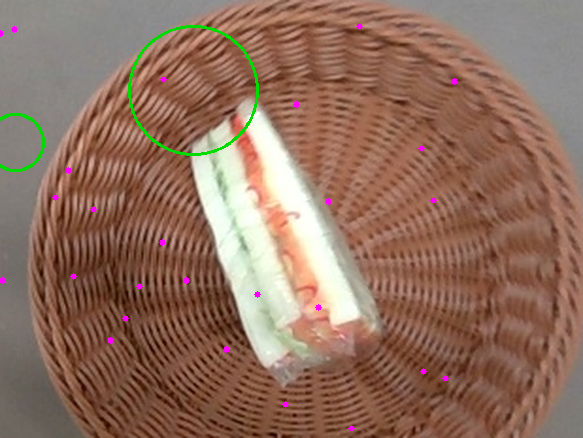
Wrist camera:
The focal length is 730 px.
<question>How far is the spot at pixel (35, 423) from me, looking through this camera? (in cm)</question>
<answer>44.3cm, roughly.</answer>
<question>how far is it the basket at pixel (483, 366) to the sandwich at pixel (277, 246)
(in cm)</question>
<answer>Best guess: 16.1cm.</answer>
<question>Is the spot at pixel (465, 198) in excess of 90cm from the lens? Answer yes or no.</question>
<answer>No</answer>
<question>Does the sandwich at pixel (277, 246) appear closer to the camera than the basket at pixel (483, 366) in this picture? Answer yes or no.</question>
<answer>Yes</answer>
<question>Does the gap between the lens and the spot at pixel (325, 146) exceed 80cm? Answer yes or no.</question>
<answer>No</answer>
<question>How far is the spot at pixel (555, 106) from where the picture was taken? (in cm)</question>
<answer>Somewhere near 43.3cm.</answer>
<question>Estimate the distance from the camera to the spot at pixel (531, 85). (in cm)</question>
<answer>About 43.1cm from the camera.</answer>
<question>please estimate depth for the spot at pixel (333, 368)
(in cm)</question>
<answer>Roughly 43.1cm.</answer>
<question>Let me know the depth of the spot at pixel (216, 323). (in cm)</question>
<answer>Looks like 43.0cm.</answer>
